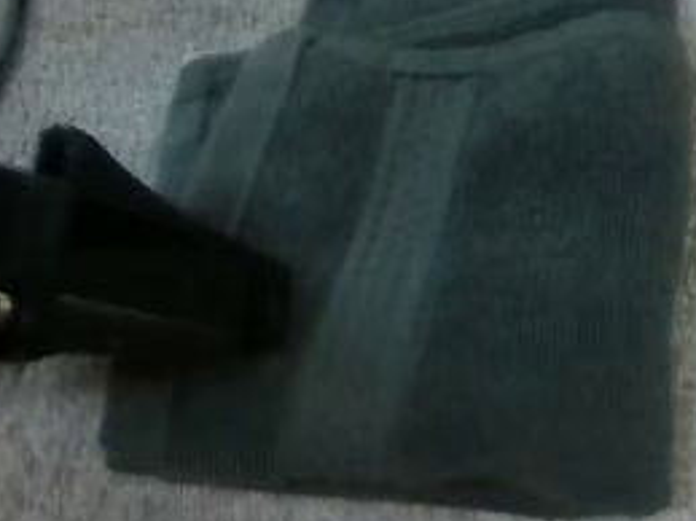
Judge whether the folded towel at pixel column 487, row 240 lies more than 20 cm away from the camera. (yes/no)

Yes

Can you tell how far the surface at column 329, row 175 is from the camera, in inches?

Looks like 18.8 in.

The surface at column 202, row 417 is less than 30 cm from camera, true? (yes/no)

No

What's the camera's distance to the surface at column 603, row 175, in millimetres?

451 mm, roughly.

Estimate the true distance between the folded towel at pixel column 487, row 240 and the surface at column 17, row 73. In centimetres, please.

16.2 cm

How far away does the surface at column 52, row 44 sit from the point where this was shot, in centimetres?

52.1 cm, roughly.

